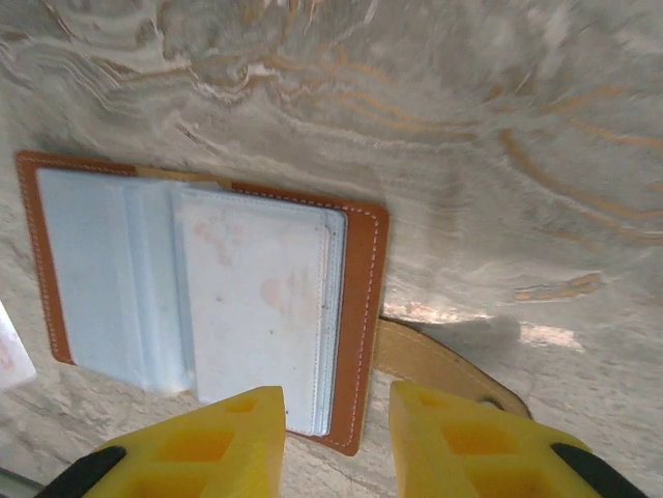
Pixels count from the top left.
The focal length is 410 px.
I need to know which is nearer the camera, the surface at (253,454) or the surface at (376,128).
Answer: The surface at (253,454).
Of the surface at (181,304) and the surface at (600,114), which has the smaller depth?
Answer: The surface at (600,114).
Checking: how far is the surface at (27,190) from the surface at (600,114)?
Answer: 8.4 inches.
